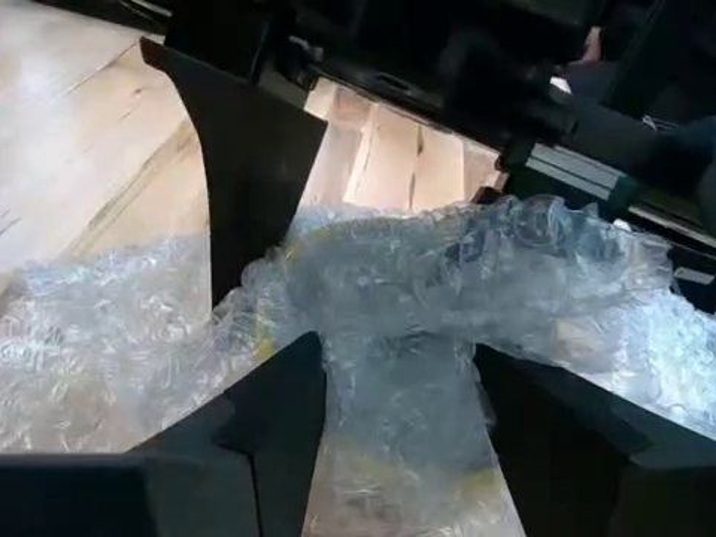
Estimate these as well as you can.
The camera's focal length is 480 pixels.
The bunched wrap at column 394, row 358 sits 10.1 centimeters from the camera.
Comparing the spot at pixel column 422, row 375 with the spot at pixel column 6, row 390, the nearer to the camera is the spot at pixel column 422, row 375.
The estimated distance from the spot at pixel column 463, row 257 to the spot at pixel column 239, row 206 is 5.6 centimeters.
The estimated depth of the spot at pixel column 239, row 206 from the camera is 12.0 centimeters.
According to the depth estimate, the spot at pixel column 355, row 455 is 10.0 centimeters from the camera.
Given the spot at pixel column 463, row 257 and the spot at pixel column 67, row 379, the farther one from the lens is the spot at pixel column 67, row 379.
